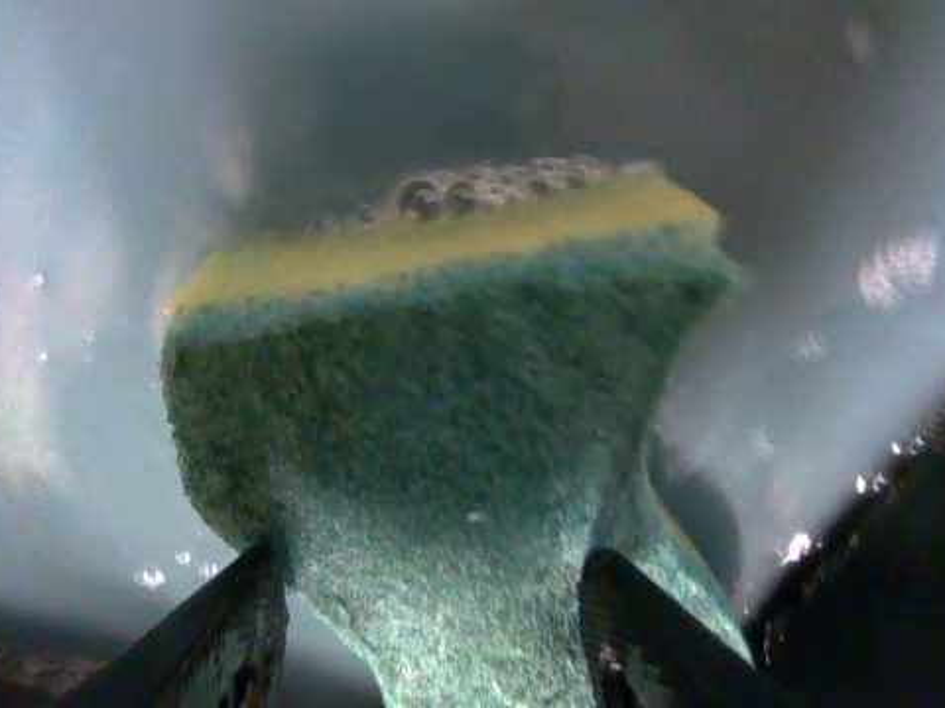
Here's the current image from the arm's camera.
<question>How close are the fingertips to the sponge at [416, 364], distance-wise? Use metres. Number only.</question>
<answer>0.037</answer>
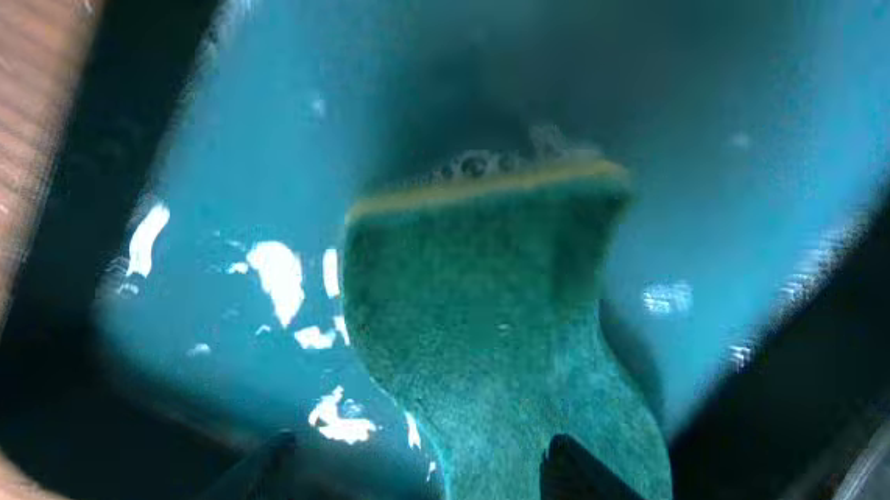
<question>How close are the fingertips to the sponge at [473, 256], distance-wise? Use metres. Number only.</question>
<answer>0.050</answer>
